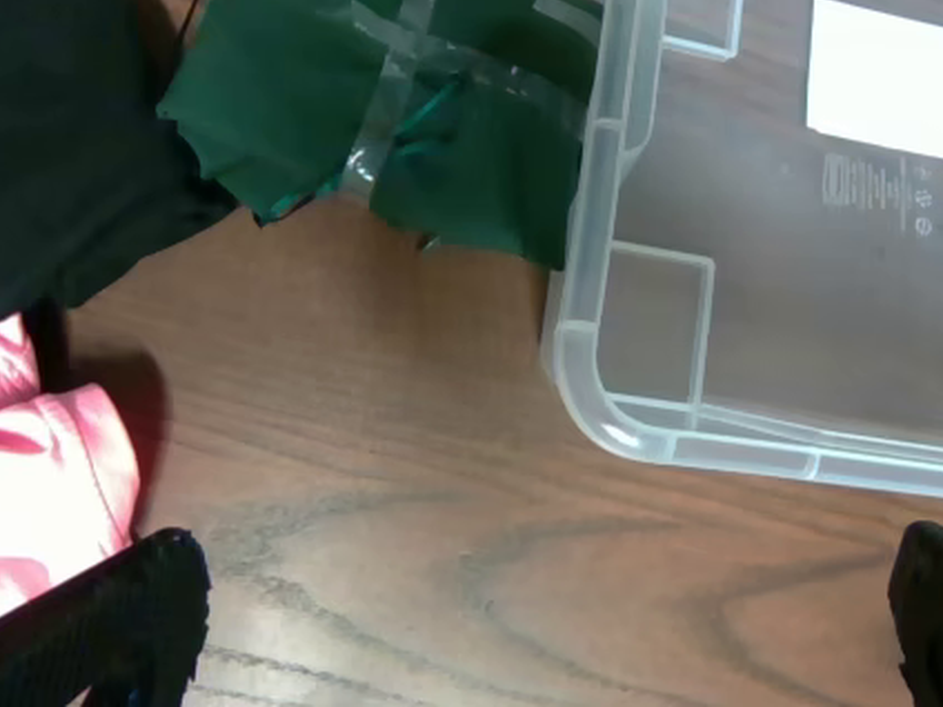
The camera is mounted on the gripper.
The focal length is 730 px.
If the robot shifts sideways to the camera's left, does it go toward or away from the black garment @ column 12, row 183?
Toward

If this photo were flipped top-to-bottom, on which side would the black garment @ column 12, row 183 appear, right or left?
Left

